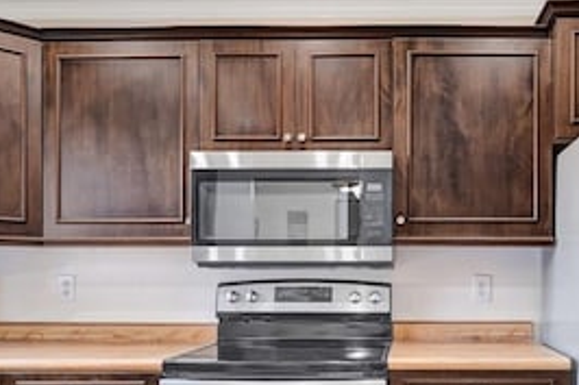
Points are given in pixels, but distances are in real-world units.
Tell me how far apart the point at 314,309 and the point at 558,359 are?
1093 millimetres

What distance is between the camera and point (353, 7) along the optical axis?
319 cm

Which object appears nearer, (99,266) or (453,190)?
(453,190)

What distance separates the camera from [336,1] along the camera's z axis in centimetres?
317

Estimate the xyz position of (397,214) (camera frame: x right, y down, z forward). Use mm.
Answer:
(437, 89, 2743)

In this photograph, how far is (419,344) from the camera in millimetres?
2850

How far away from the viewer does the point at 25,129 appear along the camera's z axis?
303 centimetres

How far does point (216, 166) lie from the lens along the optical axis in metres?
2.84

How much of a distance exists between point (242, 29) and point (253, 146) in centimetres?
48

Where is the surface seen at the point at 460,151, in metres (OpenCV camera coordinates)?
(0.69, -0.17, 2.73)

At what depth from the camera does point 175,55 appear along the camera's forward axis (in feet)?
9.87

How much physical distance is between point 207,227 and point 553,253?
1386 millimetres

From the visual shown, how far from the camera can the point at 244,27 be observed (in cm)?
296

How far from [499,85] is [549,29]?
30cm

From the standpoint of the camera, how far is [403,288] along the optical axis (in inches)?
118

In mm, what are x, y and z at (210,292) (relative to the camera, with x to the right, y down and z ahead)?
(-339, 455, 3163)

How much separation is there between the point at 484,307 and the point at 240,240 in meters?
1.09

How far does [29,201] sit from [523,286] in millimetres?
2083

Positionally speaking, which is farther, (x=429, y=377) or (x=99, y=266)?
(x=99, y=266)

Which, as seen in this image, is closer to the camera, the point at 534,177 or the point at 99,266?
the point at 534,177

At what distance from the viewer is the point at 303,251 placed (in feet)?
9.00

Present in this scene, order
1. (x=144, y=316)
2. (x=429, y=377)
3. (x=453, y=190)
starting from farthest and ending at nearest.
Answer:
(x=144, y=316)
(x=453, y=190)
(x=429, y=377)

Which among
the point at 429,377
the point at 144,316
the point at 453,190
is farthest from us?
the point at 144,316
